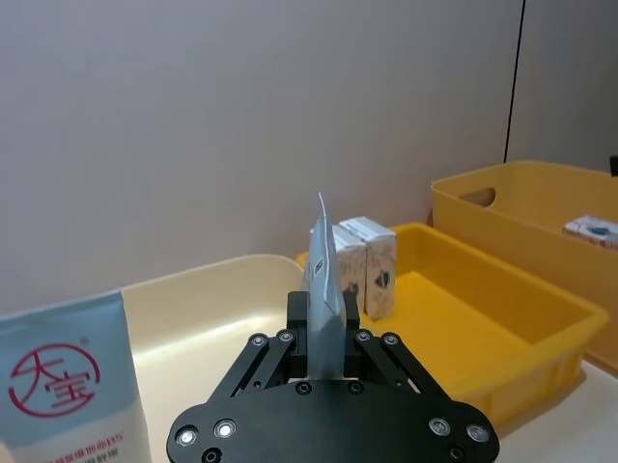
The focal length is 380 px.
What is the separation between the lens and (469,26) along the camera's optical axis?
17.44 inches

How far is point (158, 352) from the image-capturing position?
399mm

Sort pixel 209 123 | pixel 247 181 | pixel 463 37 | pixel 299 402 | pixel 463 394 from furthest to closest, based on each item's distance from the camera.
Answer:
pixel 463 37, pixel 247 181, pixel 209 123, pixel 463 394, pixel 299 402

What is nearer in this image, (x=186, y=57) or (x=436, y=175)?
(x=186, y=57)

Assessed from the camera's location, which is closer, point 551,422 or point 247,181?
point 551,422

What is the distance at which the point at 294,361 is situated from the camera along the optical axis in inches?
5.92

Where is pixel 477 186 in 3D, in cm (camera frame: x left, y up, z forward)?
(-23.7, 6.5, 53.0)

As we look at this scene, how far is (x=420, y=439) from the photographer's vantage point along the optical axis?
103 millimetres

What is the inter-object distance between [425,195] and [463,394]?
12.28 inches

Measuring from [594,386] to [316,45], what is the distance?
40.2cm

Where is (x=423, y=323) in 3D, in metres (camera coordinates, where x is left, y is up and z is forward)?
(-0.126, -0.099, 0.414)

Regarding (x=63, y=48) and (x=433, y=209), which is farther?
(x=433, y=209)

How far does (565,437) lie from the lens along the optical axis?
11.17 inches

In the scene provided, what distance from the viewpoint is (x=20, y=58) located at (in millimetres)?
289

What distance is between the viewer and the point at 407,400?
0.377 feet

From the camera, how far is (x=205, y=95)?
1.159 ft

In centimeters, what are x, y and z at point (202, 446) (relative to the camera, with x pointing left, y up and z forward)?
(2.9, -5.8, 10.3)

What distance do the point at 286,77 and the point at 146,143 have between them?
14.9cm

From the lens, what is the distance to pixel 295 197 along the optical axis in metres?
0.430

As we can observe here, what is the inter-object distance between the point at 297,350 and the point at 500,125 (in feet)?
1.624

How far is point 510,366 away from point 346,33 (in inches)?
13.28

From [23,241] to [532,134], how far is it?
0.635 metres

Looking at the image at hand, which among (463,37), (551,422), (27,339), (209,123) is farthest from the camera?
(463,37)
